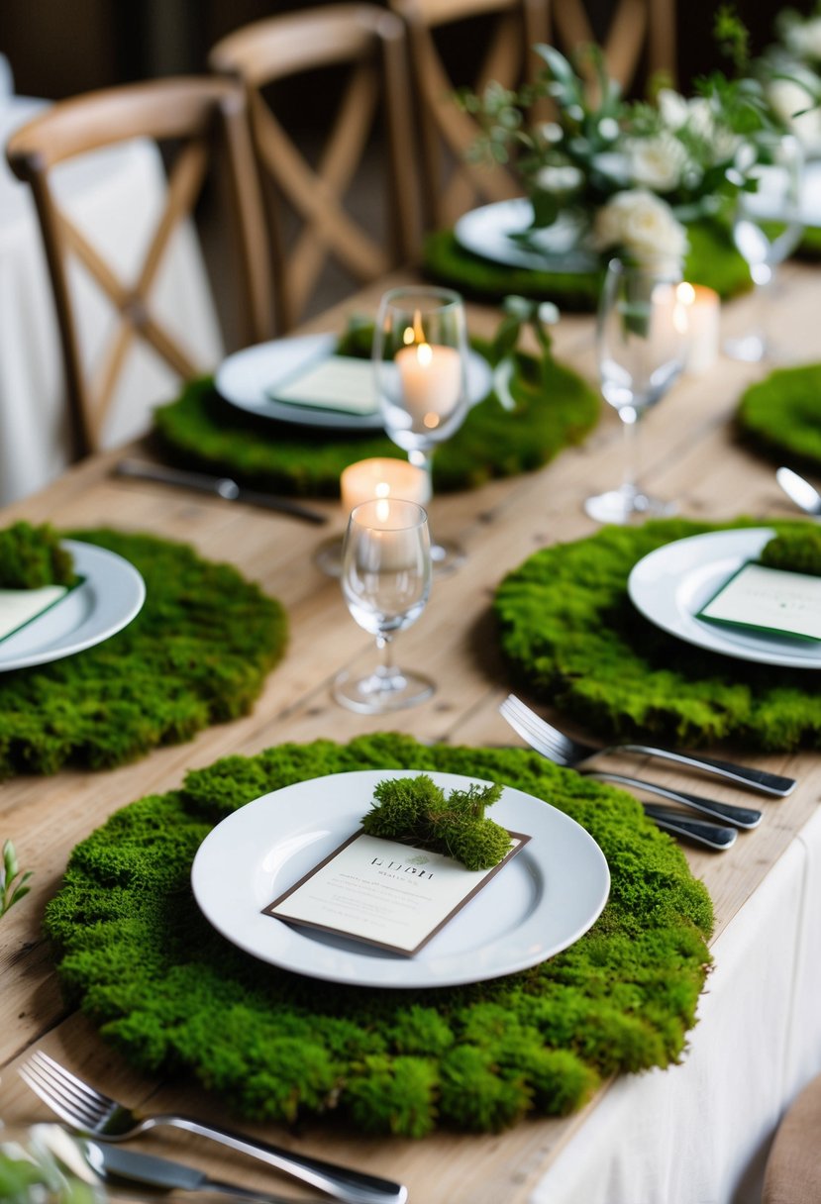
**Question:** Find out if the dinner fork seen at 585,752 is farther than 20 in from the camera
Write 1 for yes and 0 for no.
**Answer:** 1

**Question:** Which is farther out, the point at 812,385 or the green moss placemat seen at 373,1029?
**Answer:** The point at 812,385

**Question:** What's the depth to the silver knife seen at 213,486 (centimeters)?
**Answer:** 176.3 cm

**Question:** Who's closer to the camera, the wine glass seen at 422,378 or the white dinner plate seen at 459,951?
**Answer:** The white dinner plate

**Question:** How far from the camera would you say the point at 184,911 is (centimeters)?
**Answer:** 119.1 cm

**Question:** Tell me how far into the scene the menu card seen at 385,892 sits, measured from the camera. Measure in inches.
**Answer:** 46.4 in

